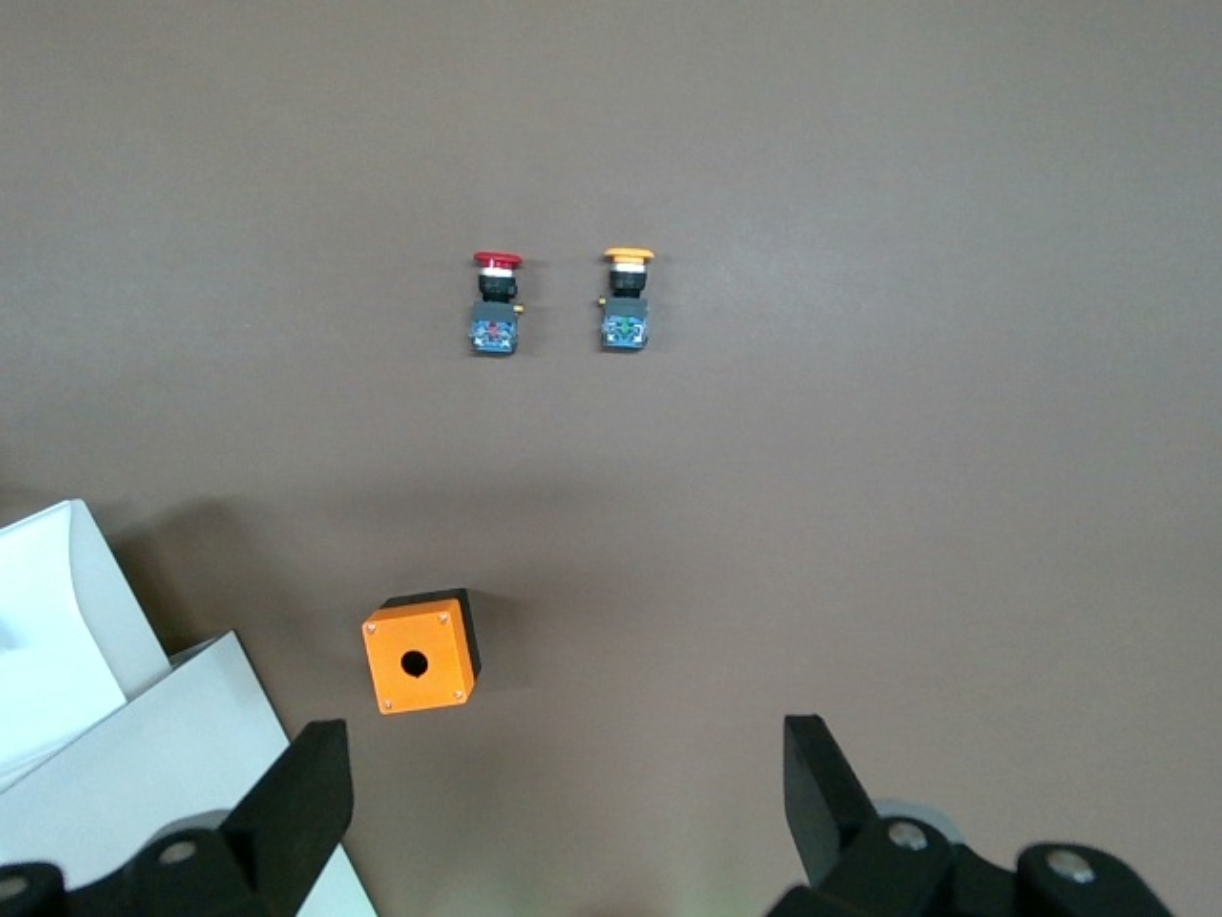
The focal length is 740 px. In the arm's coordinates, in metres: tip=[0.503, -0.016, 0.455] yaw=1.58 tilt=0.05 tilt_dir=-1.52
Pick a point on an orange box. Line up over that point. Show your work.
Orange box: pixel (422, 650)
Spot straight below the gripper: (623, 467)
Error right in the image ≈ -0.157 m
Error up in the image ≈ -0.136 m
Image right, in the arm's axes = (cos(yaw), sin(yaw)) = (cos(1.58), sin(1.58)) = (-0.009, 1.000)
Image up, in the arm's axes = (-sin(yaw), cos(yaw)) = (-1.000, -0.009)
Move = error right · image right + error up · image up = -0.157 · (-0.009, 1.000) + (-0.136) · (-1.000, -0.009) = (0.137, -0.156) m
Goal = tip + move = (0.503, -0.016) + (0.137, -0.156) = (0.640, -0.172) m
Length of the move = √(0.137² + (-0.156)²) = 0.208 m
Lined up to begin with (within 0.02 m)? 0.208 ≥ 0.02, so no
